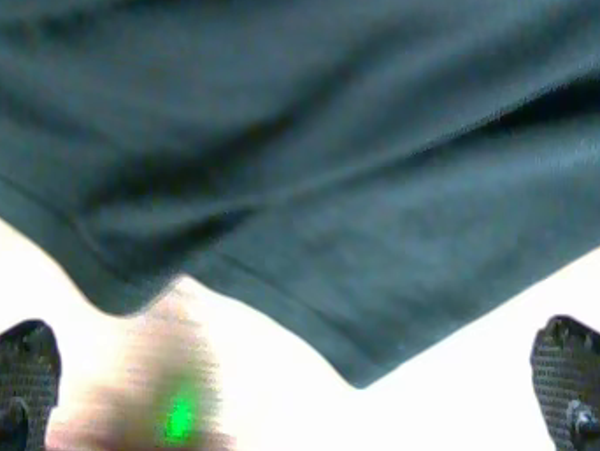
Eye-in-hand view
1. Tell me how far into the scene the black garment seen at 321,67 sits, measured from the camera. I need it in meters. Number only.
0.205
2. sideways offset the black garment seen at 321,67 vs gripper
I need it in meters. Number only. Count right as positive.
0.009
